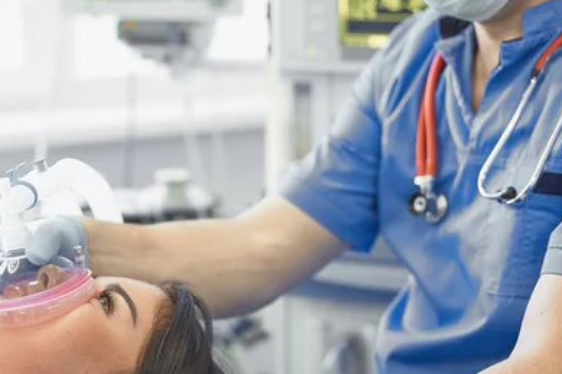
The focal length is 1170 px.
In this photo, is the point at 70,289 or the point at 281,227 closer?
the point at 70,289

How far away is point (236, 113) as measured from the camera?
12.0ft

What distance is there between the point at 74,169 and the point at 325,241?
0.55m

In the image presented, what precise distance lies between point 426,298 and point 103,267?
1.66ft

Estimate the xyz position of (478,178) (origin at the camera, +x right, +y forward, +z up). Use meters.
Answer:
(0.28, 1.69, 0.01)

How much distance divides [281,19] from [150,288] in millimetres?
924

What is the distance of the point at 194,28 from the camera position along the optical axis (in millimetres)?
2805

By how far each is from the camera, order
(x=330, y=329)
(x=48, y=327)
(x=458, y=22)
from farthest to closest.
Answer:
(x=330, y=329), (x=458, y=22), (x=48, y=327)

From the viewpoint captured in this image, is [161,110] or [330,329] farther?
[161,110]

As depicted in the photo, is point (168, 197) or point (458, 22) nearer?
point (458, 22)

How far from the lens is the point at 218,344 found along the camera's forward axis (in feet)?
9.46

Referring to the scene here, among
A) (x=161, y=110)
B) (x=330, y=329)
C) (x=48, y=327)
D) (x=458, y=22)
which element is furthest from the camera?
(x=161, y=110)

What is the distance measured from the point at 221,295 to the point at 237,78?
6.82 feet

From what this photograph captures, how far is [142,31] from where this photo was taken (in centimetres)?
279

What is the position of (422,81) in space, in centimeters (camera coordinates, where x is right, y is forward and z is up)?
(23, 188, 17)

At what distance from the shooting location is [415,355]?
70.6 inches

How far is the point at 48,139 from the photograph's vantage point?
3.17m

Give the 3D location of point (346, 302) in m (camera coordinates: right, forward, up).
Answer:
(0.13, 2.39, -0.24)

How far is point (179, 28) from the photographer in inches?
109

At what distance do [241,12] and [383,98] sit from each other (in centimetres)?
96

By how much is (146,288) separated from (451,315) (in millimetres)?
486

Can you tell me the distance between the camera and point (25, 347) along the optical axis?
1.42 metres

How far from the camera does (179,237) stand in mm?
1865
